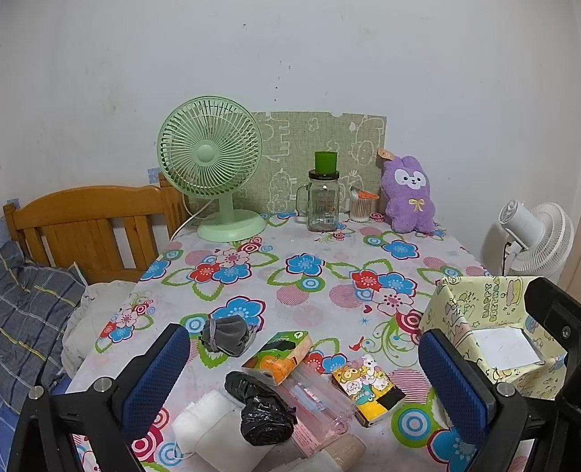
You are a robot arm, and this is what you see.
farther object (the spot at 412,361 | the spot at 292,102): spot at 292,102
far object the spot at 477,58 vs the spot at 76,204: spot at 76,204
the spot at 81,218 depth (cm): 75.2
the spot at 109,137 camera range (cm): 68.1
distance the spot at 109,137 to the spot at 76,204 (cm): 26.0
the spot at 474,42 range from camera (cm): 54.9
distance from the spot at 477,58 to the spot at 292,102 (cm): 60.6
true distance the spot at 474,42 to the spot at 81,218 (cm): 139.6
